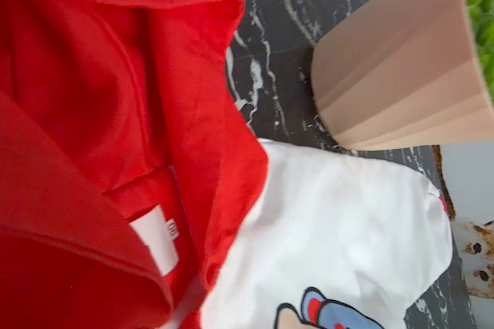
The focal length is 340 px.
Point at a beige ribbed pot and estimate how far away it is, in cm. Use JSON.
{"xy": [400, 92], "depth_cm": 23.3}
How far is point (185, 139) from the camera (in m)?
0.167
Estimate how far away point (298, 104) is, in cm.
28.3
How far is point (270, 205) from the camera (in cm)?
21.9
